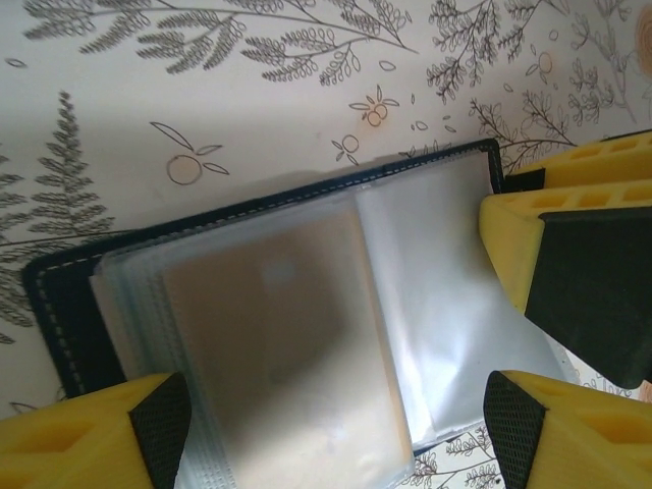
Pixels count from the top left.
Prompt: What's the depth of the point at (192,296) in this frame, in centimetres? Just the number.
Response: 10.2

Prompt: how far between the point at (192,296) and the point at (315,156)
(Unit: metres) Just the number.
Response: 0.055

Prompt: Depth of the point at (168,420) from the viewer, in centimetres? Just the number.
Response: 8.4

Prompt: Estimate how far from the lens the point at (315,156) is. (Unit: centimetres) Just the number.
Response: 12.2

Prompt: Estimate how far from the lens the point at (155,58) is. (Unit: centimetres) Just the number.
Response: 9.9

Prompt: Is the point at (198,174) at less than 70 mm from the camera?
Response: no

